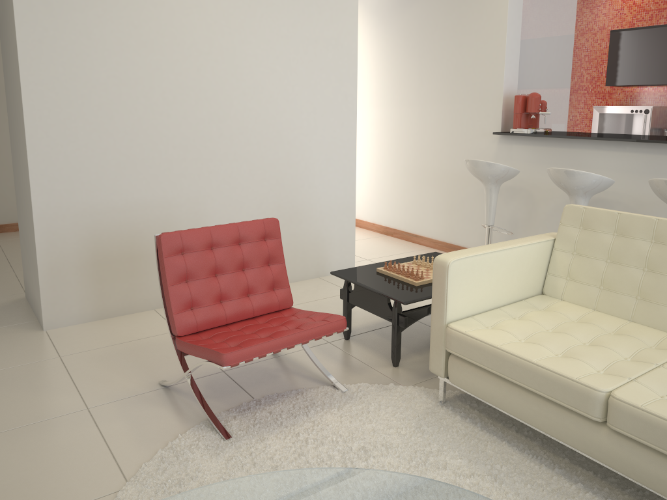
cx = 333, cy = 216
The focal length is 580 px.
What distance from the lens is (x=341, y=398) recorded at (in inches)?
112

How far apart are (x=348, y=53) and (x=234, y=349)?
2.97 m

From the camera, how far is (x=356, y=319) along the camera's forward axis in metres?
3.91

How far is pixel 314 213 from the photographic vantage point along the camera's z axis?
4.75 meters

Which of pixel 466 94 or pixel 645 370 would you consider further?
pixel 466 94

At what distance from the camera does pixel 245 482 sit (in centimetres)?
159

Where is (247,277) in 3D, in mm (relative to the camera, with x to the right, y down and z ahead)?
(-452, 322, 3042)

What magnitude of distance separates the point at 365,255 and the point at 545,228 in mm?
1687

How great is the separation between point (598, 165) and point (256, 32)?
274 centimetres

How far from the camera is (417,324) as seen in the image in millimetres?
3837

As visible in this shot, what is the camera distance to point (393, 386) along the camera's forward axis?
9.73 feet

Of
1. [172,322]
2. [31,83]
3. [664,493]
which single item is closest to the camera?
[664,493]

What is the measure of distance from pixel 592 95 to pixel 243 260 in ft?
20.6

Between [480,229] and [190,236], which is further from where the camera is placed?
[480,229]

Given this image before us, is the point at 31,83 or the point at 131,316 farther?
the point at 131,316

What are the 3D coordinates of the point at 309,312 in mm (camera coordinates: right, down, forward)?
(-125, 511, 3041)

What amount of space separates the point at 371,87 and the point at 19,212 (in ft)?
12.6

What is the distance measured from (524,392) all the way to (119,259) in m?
2.74

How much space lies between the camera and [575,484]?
2196mm

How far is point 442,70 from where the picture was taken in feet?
18.2

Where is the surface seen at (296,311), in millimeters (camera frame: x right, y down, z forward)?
(-199, 518, 3125)

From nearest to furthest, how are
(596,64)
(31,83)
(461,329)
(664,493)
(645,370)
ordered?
(664,493) < (645,370) < (461,329) < (31,83) < (596,64)

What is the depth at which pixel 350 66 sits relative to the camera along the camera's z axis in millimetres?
4725
